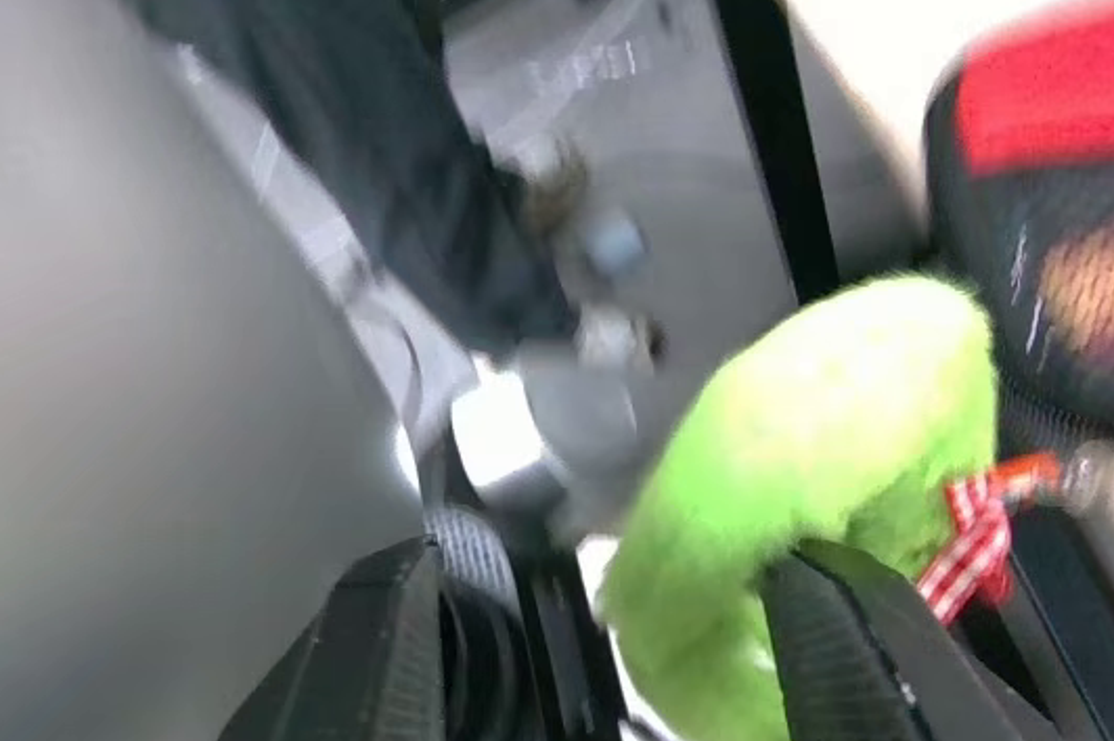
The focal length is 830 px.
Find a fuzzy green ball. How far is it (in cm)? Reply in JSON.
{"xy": [813, 511], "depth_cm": 9.5}
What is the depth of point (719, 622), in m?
0.10
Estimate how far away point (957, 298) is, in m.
0.10
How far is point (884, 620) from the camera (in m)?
0.07
